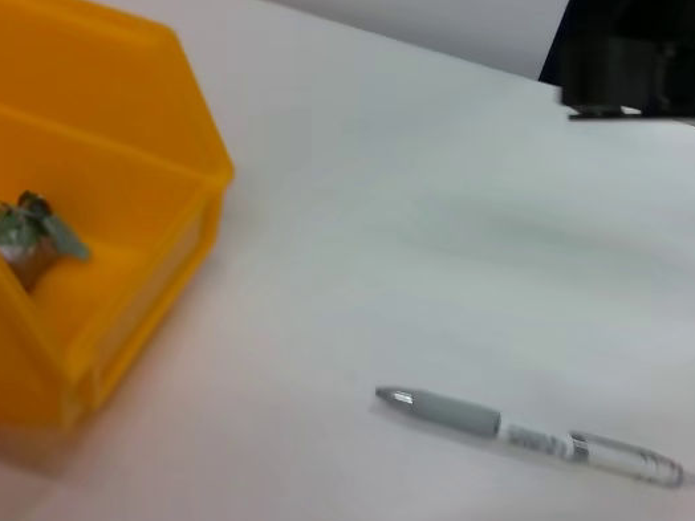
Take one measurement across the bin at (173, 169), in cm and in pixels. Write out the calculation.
Real size ≈ 16.4 cm
Edges: (102, 5), (102, 405)
Size in the image = 405 - 5 = 400 px
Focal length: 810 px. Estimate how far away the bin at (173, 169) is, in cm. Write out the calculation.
Depth = focal length × real size / size in the image = 810 × 16.4 / 400 = 33.2 cm
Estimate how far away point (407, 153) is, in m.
0.539
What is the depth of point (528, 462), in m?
0.357
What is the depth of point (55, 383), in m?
0.271
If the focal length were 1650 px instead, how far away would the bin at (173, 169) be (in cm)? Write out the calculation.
Depth = focal length × real size / size in the image = 1650 × 16.4 / 400 = 67.6 cm
